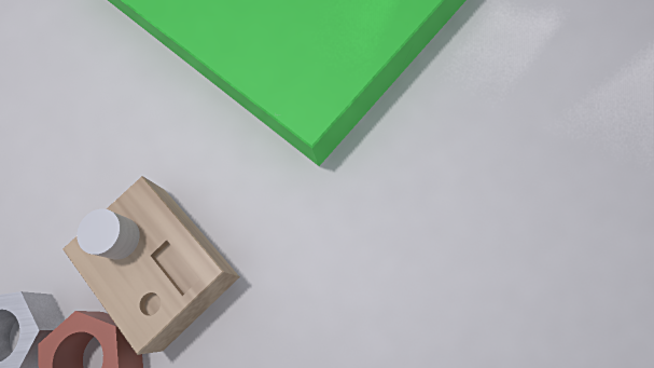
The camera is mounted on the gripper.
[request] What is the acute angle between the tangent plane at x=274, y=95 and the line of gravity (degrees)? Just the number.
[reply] 90
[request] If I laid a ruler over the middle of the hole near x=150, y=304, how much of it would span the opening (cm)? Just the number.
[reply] 1.0
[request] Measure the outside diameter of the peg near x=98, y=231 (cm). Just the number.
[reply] 2.0
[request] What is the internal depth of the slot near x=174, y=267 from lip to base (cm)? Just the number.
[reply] 0.4
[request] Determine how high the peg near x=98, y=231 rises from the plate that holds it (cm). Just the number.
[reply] 1.6
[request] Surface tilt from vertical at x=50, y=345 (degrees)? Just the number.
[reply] 89
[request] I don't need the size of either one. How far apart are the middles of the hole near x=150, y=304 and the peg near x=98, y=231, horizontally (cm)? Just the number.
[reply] 3.5
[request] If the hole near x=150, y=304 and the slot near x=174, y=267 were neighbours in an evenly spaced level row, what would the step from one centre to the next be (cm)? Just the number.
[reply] 1.9
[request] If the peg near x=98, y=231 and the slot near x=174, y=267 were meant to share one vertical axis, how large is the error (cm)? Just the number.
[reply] 3.2
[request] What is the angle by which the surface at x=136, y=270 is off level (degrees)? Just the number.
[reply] 0
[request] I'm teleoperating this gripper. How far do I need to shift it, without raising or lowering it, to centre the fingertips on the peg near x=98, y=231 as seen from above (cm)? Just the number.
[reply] 11.0
